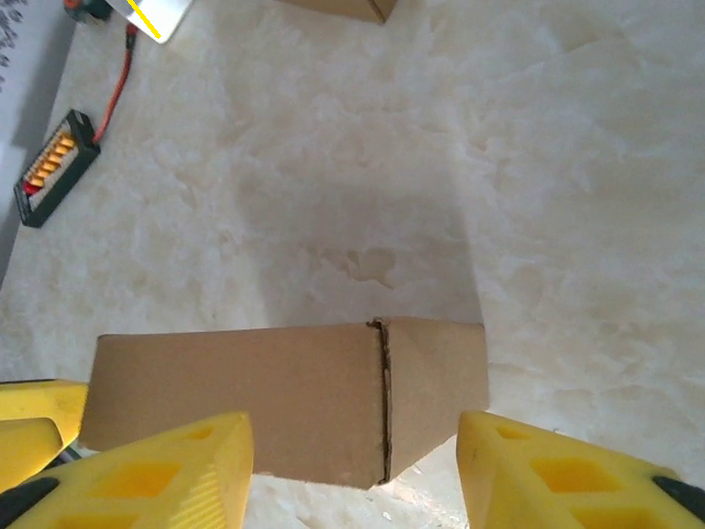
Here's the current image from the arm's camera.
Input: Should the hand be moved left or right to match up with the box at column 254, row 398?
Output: left
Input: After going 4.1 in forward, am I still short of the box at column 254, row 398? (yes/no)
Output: No.
